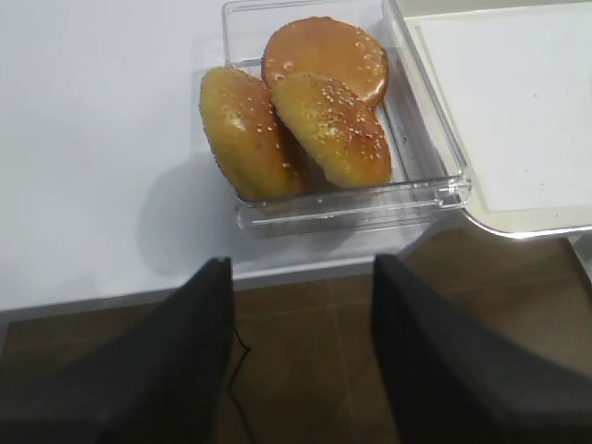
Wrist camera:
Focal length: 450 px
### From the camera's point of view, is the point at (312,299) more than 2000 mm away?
no

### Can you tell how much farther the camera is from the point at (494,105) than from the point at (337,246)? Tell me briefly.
Looks like 67 mm.

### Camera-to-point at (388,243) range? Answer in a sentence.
It's 282 mm away.

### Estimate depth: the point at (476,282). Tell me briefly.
Around 1097 mm.

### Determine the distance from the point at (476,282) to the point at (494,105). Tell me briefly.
Estimated: 844 mm.

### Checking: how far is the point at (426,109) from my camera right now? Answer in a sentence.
It's about 309 mm away.

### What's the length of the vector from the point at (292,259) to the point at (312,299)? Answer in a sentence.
It's about 847 mm.

